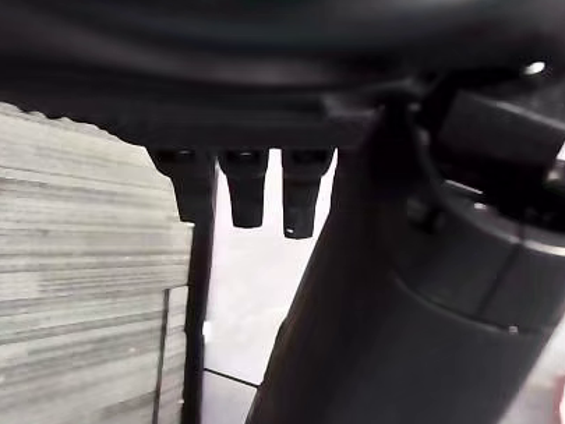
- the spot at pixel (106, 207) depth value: 819mm.
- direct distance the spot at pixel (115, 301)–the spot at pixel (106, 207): 191mm.
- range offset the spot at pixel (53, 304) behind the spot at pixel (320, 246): 677mm.
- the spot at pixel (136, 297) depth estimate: 887mm.
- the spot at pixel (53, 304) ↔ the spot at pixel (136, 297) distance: 170mm.
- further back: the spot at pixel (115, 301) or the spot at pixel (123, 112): The spot at pixel (115, 301).
